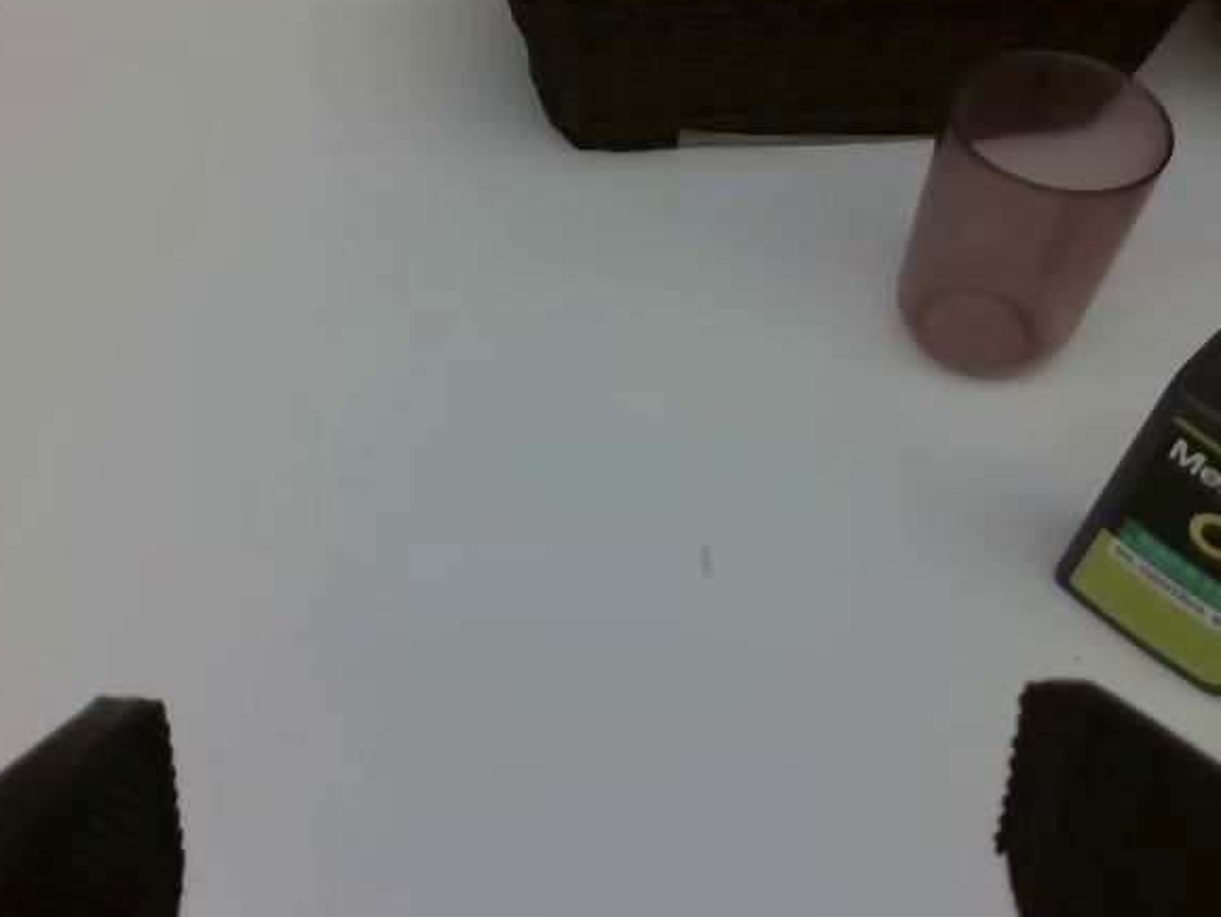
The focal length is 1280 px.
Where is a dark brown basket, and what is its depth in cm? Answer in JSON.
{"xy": [668, 17], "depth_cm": 49.8}
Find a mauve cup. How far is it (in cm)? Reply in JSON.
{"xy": [1055, 146], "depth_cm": 43.9}
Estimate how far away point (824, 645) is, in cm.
40.8
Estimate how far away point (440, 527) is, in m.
0.44
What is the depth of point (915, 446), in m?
0.46
